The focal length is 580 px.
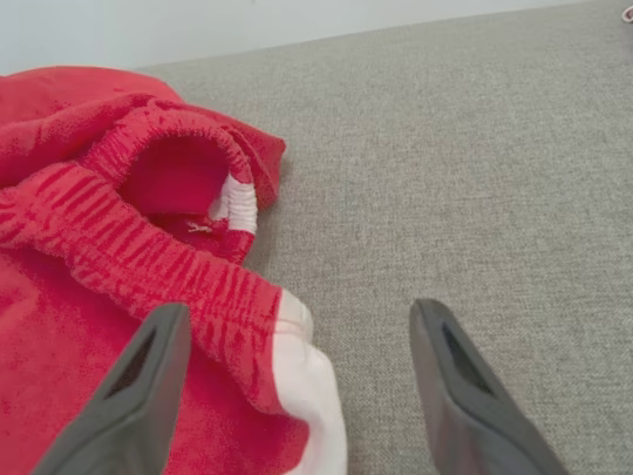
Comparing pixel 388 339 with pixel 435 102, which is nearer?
pixel 388 339

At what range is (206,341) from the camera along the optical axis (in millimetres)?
129

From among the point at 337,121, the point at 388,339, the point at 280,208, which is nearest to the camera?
the point at 388,339

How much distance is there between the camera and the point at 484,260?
7.50 inches

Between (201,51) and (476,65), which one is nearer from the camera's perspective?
(476,65)

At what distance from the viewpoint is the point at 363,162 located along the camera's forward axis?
246 millimetres

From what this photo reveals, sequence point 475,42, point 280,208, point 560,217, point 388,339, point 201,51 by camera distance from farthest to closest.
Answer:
point 201,51 > point 475,42 > point 280,208 > point 560,217 > point 388,339

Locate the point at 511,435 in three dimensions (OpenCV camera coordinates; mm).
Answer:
(26, 27, 76)

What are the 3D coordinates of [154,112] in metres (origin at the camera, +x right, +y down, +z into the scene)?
(-0.051, -0.039, 0.180)

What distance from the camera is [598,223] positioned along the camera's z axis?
195 mm

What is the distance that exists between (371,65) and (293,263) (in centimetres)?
17.5

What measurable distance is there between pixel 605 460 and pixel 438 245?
0.09 meters

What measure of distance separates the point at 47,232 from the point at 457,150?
0.16m

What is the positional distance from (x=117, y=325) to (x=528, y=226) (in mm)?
137

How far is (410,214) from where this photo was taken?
0.21m

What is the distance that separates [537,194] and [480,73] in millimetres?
113

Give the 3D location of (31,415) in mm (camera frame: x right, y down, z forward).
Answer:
(-70, 44, 139)

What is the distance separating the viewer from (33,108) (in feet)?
0.83

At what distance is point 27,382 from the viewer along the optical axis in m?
0.14

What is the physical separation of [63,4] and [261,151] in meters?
0.48

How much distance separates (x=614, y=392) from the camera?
0.488 feet

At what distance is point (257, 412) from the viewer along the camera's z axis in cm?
13.4

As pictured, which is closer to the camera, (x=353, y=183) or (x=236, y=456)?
(x=236, y=456)
